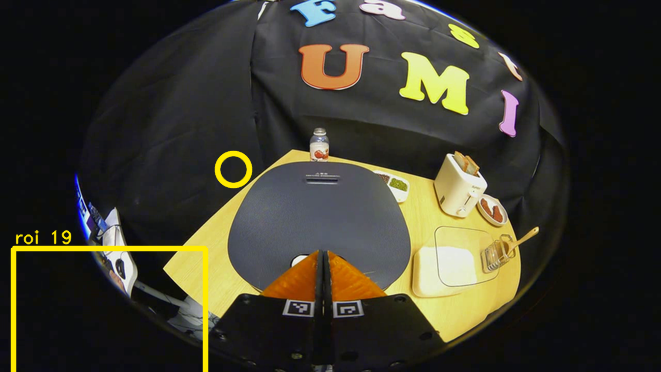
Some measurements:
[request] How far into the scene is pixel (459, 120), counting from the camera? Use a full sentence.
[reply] From the look of it, pixel (459, 120) is 49.5 centimetres from the camera.
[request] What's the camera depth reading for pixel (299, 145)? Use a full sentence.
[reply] The camera sees pixel (299, 145) at a depth of 80.5 centimetres.
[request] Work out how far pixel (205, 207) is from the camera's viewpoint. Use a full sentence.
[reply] The camera sees pixel (205, 207) at a depth of 68.8 centimetres.
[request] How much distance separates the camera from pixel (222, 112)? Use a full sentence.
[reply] From the viewpoint of this photo, pixel (222, 112) is 56.2 centimetres away.
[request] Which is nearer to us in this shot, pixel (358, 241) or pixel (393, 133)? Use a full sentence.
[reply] In the comparison between pixel (358, 241) and pixel (393, 133), the closer to the camera is pixel (358, 241).
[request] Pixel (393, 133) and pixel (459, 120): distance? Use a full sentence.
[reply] Between pixel (393, 133) and pixel (459, 120), the distance is 33.8 centimetres.
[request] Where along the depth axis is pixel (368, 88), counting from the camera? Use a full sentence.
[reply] Seen from the camera, pixel (368, 88) lies at a depth of 53.6 centimetres.
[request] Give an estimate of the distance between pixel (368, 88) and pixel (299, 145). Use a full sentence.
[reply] A straight line from pixel (368, 88) to pixel (299, 145) would be 46.4 centimetres long.
